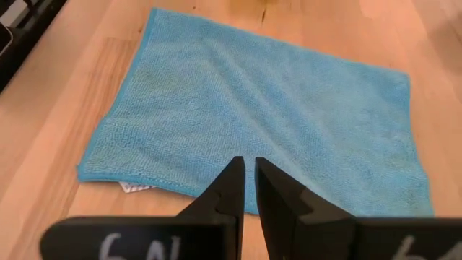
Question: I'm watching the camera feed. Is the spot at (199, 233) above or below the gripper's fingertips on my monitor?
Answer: below

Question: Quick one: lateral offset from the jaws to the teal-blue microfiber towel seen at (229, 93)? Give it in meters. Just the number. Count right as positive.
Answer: -0.011

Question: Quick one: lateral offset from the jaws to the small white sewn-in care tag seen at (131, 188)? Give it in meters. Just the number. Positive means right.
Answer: -0.087

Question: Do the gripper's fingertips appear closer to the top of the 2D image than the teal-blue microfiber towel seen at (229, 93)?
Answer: no

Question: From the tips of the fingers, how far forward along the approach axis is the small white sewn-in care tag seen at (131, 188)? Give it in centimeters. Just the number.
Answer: 5.6

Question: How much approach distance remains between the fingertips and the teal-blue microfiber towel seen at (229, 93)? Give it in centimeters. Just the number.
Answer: 13.2

